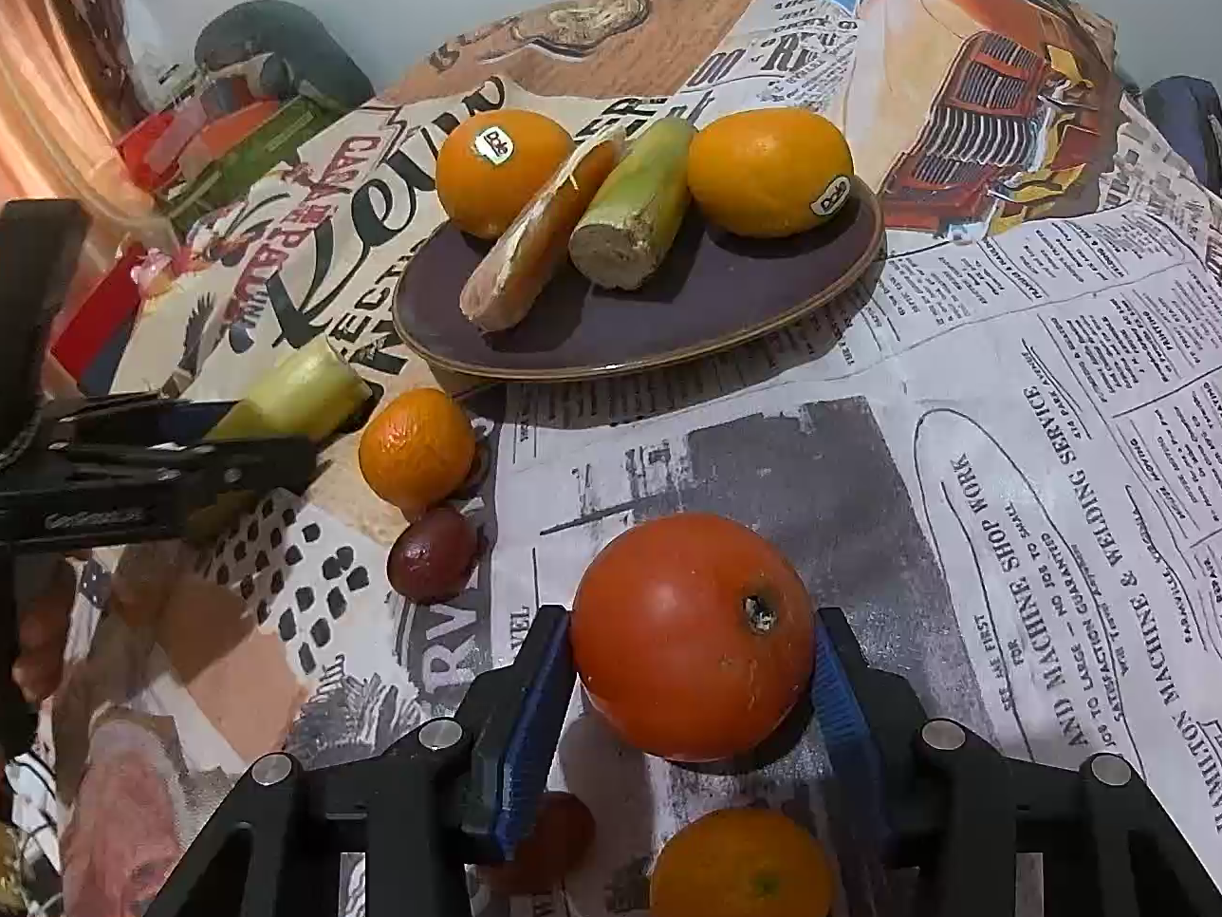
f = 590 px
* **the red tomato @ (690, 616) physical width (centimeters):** 4.5
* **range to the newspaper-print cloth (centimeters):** 13.8
